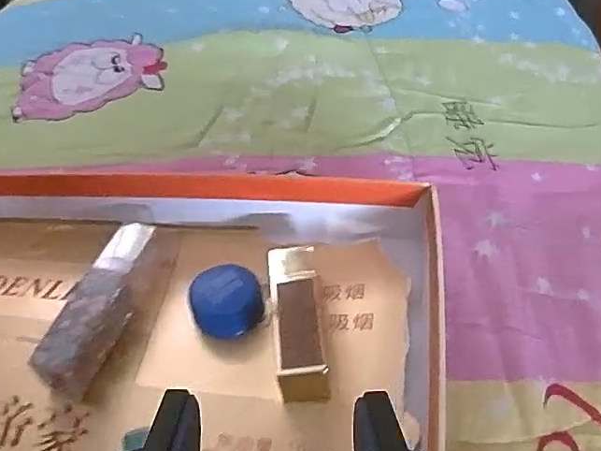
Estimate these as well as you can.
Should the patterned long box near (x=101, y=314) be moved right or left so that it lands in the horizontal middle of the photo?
right
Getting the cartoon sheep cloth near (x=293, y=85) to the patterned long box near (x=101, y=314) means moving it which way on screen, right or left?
left
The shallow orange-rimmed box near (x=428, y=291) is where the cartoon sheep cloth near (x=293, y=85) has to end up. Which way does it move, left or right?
right
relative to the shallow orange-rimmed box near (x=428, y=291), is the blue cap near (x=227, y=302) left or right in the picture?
left
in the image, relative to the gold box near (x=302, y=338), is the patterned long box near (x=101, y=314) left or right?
left
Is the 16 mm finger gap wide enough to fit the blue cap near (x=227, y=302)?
Nope.
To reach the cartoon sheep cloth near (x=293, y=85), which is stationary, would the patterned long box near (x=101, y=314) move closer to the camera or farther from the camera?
farther
